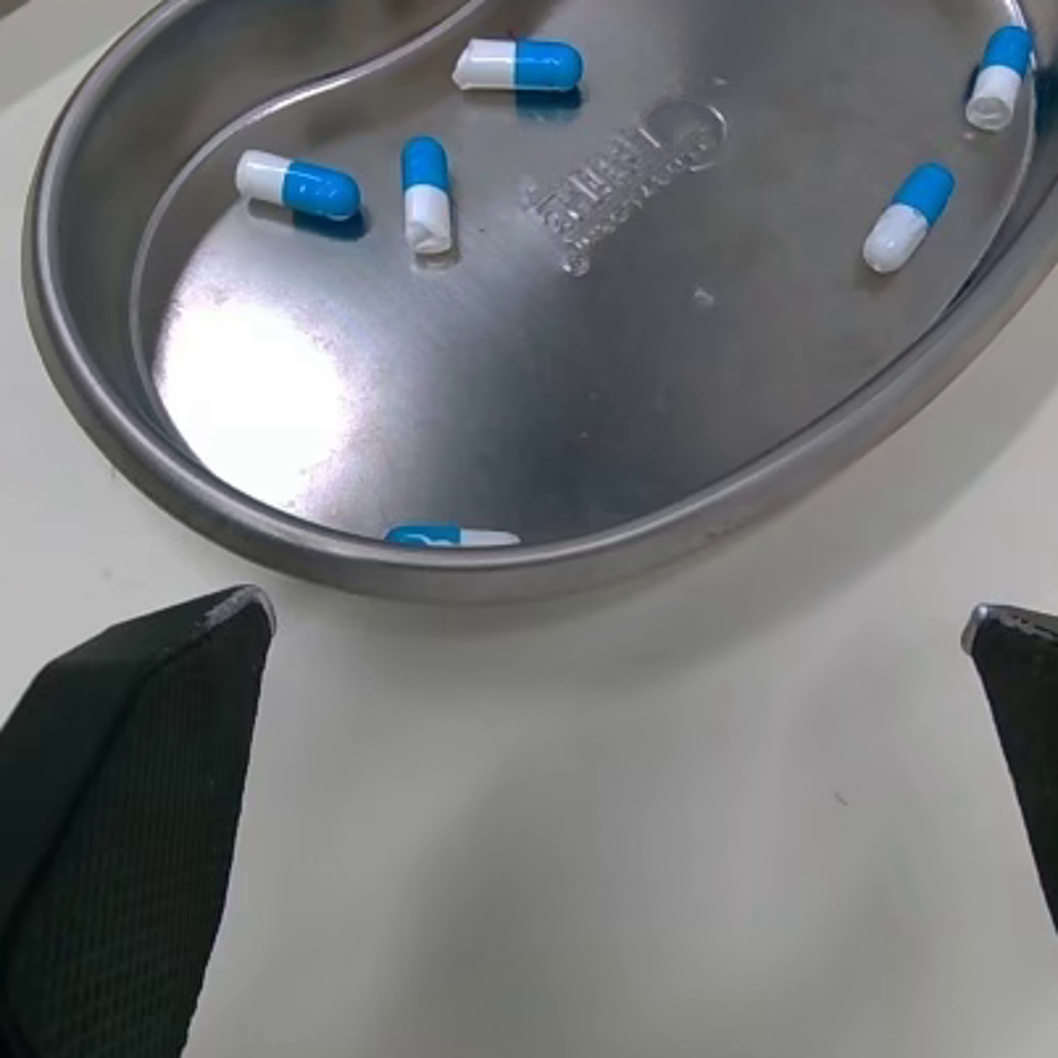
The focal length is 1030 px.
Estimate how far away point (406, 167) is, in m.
0.161
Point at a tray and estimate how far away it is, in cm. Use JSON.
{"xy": [609, 388], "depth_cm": 15.5}
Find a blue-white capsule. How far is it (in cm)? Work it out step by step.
Pixel: (490, 64)
Endpoints: (459, 65), (582, 65)
Apparent span = 582 - 459 = 123 px
True span: about 2.0 cm
Distance from the camera = focal length * true span / apparent span = 1030 * 2.0 / 123 = 16.7 cm
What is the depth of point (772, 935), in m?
0.130
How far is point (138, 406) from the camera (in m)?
0.145
